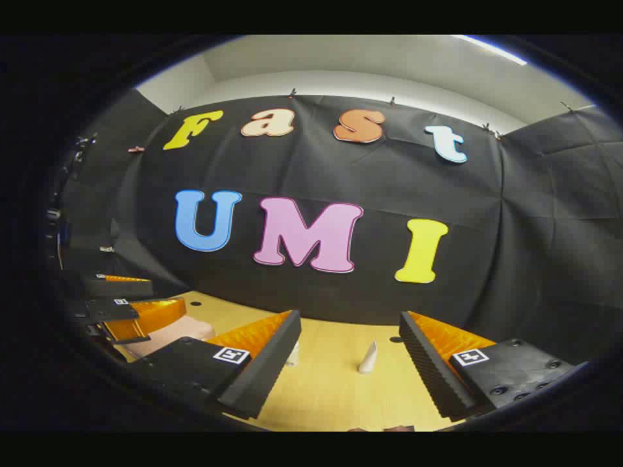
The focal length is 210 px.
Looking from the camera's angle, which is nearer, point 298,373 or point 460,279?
point 298,373

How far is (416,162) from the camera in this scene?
26.77 inches

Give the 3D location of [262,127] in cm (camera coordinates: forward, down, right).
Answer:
(76.5, -51.2, -23.3)

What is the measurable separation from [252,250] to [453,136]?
1011mm

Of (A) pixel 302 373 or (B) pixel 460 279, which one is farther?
(B) pixel 460 279

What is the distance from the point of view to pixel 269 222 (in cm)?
73.1

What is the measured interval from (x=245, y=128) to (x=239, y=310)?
0.883 meters

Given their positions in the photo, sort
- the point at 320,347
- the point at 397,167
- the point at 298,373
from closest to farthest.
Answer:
the point at 298,373 < the point at 320,347 < the point at 397,167

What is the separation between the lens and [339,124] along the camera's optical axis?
733mm

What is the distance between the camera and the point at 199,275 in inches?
31.35

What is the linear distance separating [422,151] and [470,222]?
0.382m

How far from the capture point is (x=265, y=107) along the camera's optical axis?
30.30 inches

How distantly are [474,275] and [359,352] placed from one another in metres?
0.572

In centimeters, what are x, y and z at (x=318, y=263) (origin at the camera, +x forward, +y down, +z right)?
(71.1, 11.6, 2.5)

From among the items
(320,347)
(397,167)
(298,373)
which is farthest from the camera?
(397,167)

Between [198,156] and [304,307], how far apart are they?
858 mm

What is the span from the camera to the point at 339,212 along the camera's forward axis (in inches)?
27.62

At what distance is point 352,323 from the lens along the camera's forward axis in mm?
741

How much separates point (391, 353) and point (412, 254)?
0.405 m

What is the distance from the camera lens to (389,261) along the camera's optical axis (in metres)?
0.684

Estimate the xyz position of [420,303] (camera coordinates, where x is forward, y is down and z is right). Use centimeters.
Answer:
(66.8, 30.8, 41.0)

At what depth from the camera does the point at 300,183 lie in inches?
28.46
